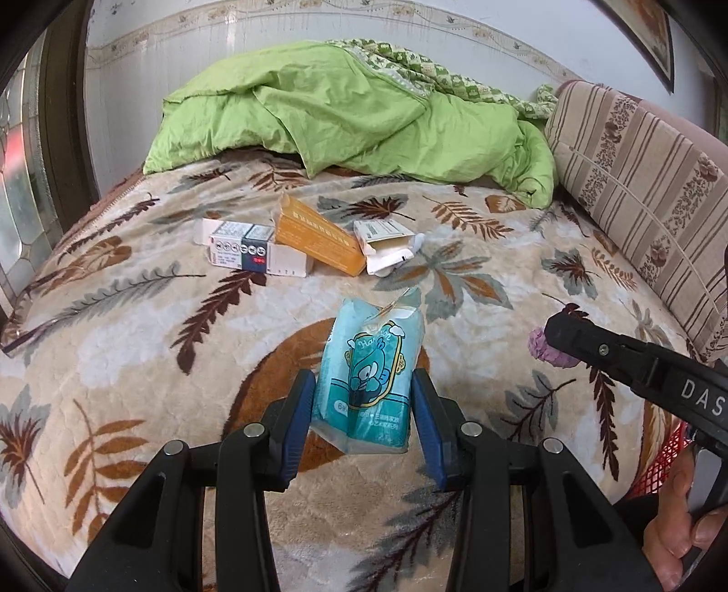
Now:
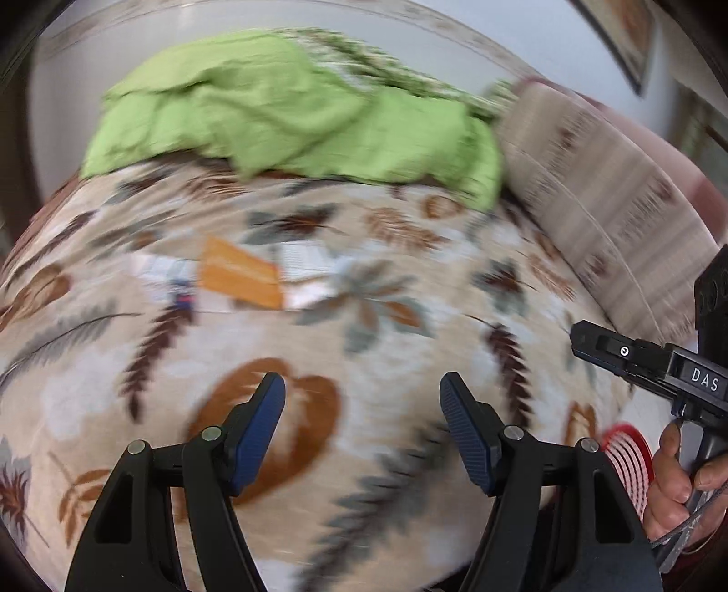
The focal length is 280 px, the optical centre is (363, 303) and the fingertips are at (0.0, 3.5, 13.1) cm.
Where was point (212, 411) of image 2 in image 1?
[280, 364]
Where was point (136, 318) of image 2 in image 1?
[200, 278]
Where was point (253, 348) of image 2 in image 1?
[329, 308]
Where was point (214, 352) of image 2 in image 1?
[286, 310]
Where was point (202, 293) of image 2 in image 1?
[274, 258]
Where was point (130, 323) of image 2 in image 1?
[193, 283]
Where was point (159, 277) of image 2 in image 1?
[231, 237]
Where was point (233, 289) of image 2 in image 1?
[312, 248]
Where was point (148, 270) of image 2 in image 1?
[219, 232]
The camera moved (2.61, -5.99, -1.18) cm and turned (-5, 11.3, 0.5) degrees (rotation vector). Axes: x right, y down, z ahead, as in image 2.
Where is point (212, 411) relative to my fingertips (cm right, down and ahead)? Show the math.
Match in image 1: (280, 364)
Lens distortion: too large to triangulate
Estimated depth ≈ 19.4 cm
Right of the camera ≈ -12.4 cm
Down from the camera ≈ 8.8 cm
Offset = (right, down, depth) - fingertips = (-12.4, 8.8, 19.4) - (0.0, 3.5, 13.1) = (-12.4, 5.3, 6.3) cm
Is that point where the fingertips would close? no
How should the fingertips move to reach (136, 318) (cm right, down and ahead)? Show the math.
Match in image 1: (200, 278)
Lens distortion: too large to triangulate
Estimated depth ≈ 22.5 cm
Right of the camera ≈ -24.1 cm
Down from the camera ≈ 1.6 cm
Offset = (right, down, depth) - fingertips = (-24.1, 1.6, 22.5) - (0.0, 3.5, 13.1) = (-24.1, -1.9, 9.4) cm
Is that point where the fingertips would close? no
